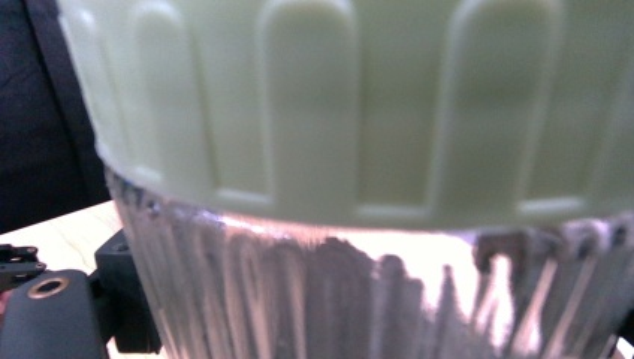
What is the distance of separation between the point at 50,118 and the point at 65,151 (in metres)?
0.109

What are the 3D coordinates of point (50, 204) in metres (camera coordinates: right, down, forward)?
(-0.860, 0.081, 1.042)

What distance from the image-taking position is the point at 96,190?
44.70 inches

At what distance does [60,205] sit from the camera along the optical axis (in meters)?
1.066

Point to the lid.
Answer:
[359, 97]

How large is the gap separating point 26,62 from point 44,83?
0.206 ft

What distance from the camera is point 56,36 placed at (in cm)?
92.9

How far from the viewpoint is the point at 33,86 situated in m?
0.933

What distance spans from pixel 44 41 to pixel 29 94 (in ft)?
0.525

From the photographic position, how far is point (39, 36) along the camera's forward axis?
907mm

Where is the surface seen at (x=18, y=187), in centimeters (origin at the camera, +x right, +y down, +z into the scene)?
(-89.7, 2.6, 97.3)

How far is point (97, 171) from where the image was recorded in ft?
3.671

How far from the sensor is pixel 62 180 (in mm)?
1049

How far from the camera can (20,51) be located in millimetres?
892

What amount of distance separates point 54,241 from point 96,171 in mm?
849
